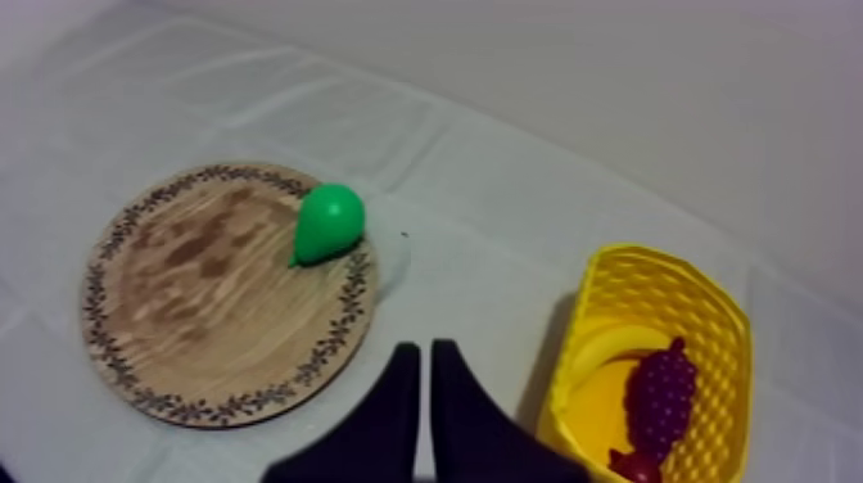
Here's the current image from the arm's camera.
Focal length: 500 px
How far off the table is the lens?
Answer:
It's 16.0 inches up.
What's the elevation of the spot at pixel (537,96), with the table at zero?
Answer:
It's 2.0 inches up.
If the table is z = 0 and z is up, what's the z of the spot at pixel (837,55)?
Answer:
It's 11.3 inches up.
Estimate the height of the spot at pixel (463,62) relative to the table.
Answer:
Its height is 2.2 inches.
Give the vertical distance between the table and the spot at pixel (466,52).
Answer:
It's 2.8 inches up.
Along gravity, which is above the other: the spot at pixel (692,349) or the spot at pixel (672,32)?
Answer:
The spot at pixel (672,32) is higher.
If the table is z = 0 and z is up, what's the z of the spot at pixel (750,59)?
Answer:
Its height is 8.7 inches.
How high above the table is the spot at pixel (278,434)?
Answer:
Its height is 0.0 inches.
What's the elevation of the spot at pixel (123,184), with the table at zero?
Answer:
Its height is 0.0 inches.
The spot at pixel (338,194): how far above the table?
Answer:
It's 2.7 inches up.
